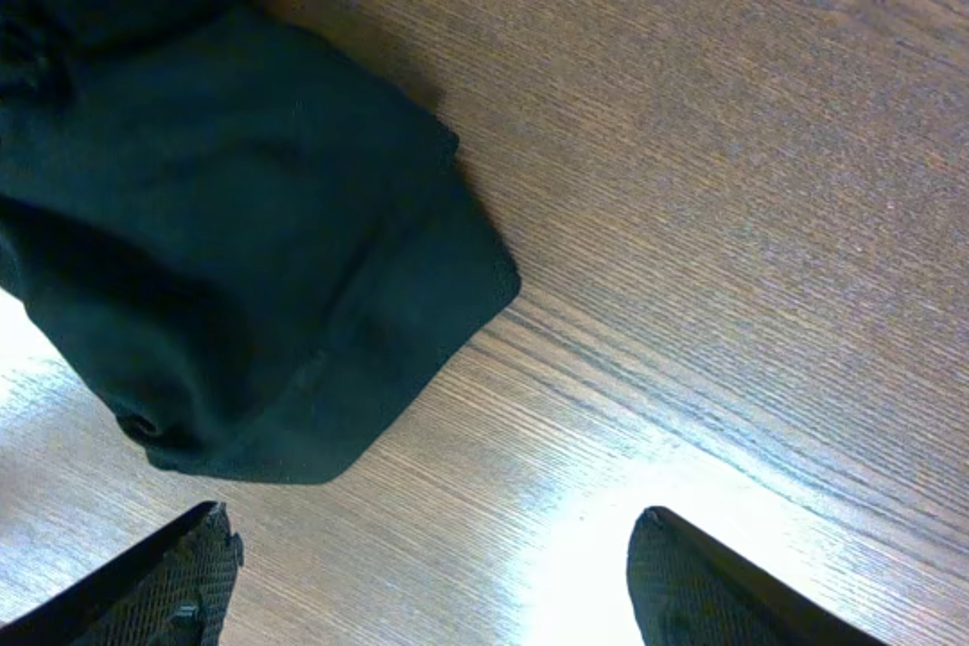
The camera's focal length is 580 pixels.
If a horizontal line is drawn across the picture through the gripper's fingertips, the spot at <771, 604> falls below it.
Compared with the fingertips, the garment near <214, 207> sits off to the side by 8.9 cm left.
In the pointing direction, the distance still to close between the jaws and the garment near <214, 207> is 16.0 cm.
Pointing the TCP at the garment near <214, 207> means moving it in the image up.
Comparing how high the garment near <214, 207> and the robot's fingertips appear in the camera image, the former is higher.
